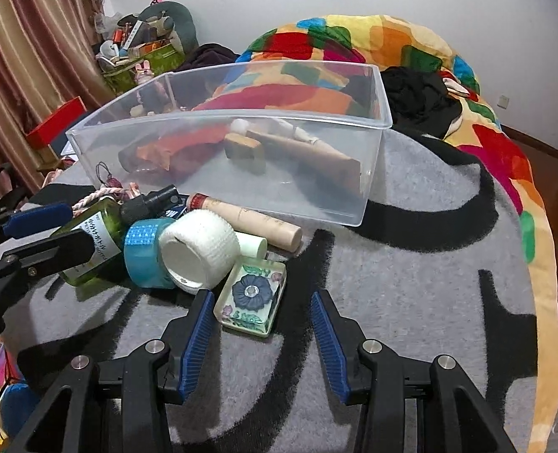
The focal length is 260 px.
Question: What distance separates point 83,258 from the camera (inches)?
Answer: 4.3 inches

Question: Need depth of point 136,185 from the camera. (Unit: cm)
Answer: 19.0 centimeters

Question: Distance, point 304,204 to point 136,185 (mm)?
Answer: 138 millimeters

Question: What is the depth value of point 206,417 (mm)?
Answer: 87 millimeters

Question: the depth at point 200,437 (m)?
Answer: 0.080 meters

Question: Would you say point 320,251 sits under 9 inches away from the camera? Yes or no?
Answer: yes

